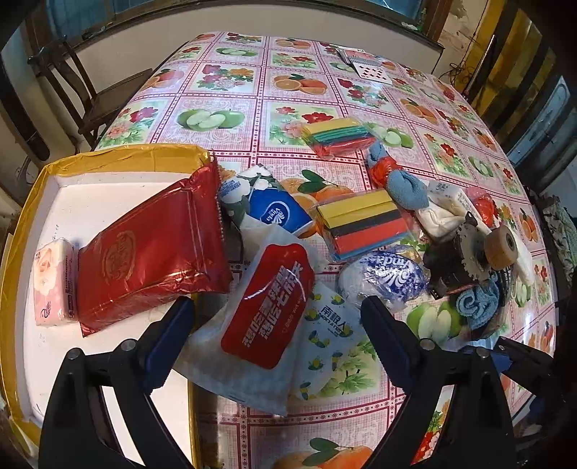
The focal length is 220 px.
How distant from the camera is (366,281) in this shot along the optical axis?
155 mm

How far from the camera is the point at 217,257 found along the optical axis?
0.102m

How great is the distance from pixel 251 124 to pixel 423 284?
250 millimetres

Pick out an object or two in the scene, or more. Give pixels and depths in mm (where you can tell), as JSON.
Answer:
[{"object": "red label", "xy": [267, 307], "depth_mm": 114}, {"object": "red foil pack", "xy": [152, 253], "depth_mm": 108}, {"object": "crumpled blue-white pack", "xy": [386, 278], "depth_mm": 151}, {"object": "pink tissue pack", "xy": [54, 285]}, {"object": "white tray", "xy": [83, 195]}, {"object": "lemon-print tissue pack", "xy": [332, 346], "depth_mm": 128}]

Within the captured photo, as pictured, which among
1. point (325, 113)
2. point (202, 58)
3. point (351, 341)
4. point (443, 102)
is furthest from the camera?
point (443, 102)

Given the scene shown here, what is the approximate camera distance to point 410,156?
24.8cm

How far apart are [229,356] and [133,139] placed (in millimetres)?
262

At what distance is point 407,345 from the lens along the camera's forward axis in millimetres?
66

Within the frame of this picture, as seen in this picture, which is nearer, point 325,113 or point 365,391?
point 365,391

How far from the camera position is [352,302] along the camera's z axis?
15.1 cm

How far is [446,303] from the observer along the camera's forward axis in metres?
0.169

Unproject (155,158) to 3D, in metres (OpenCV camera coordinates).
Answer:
(-0.111, -0.071, 0.173)

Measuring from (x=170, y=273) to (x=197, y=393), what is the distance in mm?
100

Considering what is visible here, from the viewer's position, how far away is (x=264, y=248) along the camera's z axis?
12.8 centimetres

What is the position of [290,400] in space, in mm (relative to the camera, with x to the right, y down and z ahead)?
(10, 119, 130)

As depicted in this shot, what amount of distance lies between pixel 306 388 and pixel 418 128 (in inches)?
15.23

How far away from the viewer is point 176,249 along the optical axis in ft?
0.344
